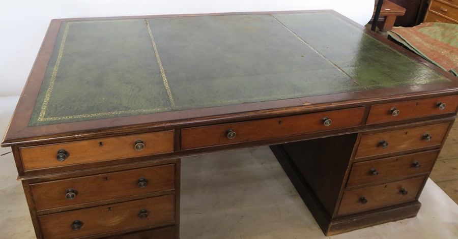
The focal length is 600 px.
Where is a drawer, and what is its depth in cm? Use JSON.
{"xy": [268, 128], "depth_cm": 209.5}
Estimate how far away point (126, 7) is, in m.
2.88
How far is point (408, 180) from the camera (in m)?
2.55
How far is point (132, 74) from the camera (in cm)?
217.9
